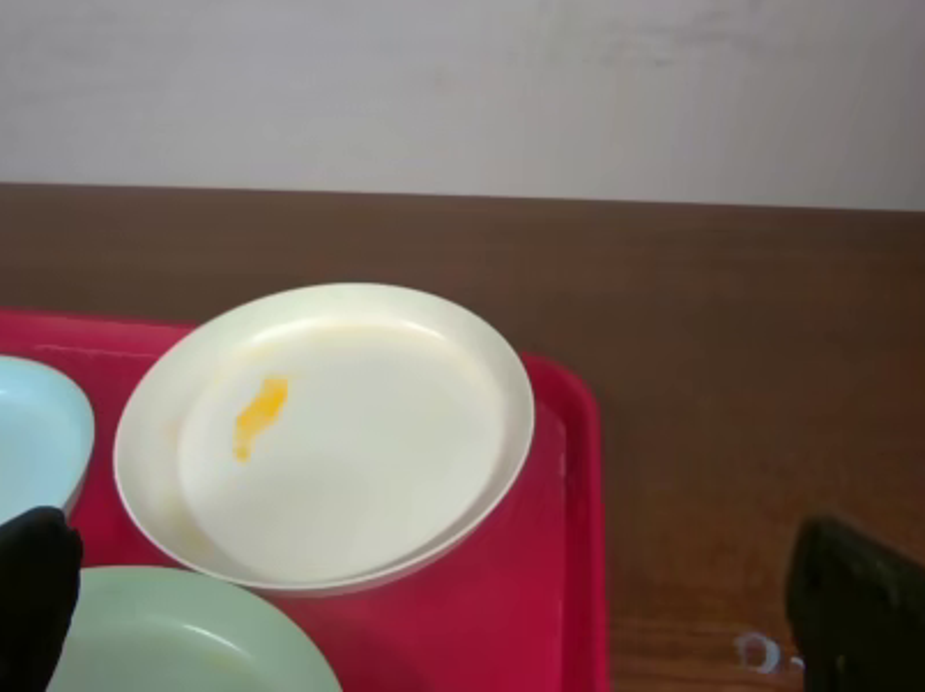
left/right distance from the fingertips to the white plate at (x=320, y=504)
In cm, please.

4.8 left

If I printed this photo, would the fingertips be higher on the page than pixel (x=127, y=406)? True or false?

false

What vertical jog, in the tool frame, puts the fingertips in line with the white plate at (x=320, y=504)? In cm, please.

15.4 down

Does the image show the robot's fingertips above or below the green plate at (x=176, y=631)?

above

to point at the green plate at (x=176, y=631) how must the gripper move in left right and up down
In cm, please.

9.1 left / 15.6 down

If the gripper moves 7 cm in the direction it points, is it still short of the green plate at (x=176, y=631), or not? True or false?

true

